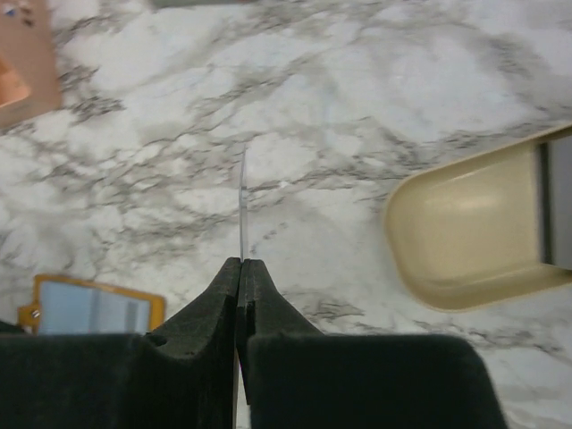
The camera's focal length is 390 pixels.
The depth of pixel [129, 47] is 387 mm.
In this photo, of pixel [114, 140] and pixel [530, 355], the more distant one is pixel [114, 140].
The depth of pixel [508, 369] is 304 mm.
Between pixel [250, 203] and pixel [530, 355], the distance is 252 mm.
Pixel [473, 335] and pixel [508, 369] sit about 34 mm from each other.
As far as I can tell, pixel [473, 335] is 310 mm from the camera.
Seen from the camera, pixel [250, 203] lies at a depth of 355 mm.
The distance from the camera to pixel [337, 262] is 336 mm.
